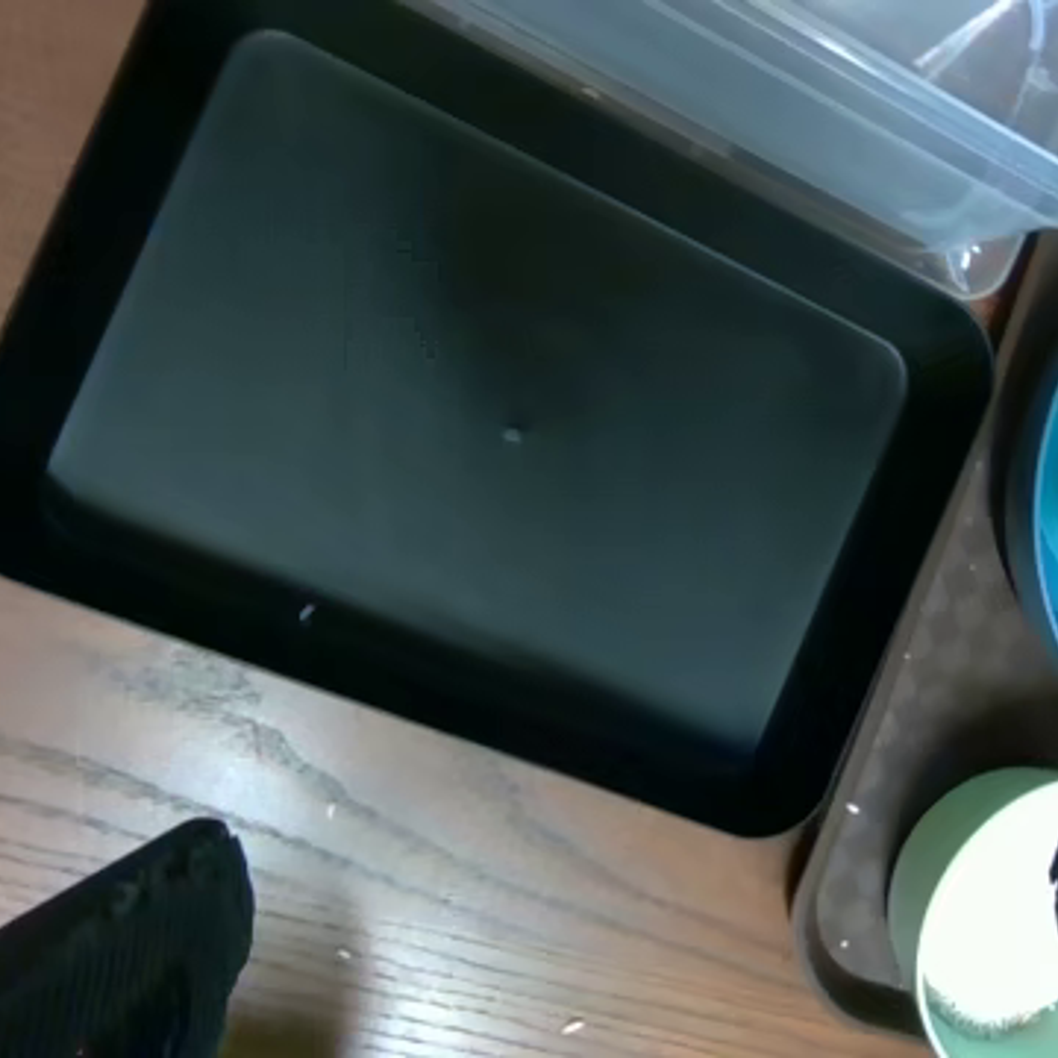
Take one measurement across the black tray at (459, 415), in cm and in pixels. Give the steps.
Physical size ≈ 29.0 cm
Opposite edges: (50, 227), (909, 587)
Size in the image = √((909 - 50)² + (587 - 227)²) = 931 px
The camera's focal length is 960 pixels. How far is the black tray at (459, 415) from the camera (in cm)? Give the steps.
Distance from the camera = focal length · physical size / size in the image = 960 · 29.0 / 931 = 29.9 cm
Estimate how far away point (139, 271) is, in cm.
28.9
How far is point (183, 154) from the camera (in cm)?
28.9
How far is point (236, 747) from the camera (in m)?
0.30
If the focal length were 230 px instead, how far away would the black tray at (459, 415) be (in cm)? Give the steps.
Distance from the camera = focal length · physical size / size in the image = 230 · 29.0 / 931 = 7.2 cm
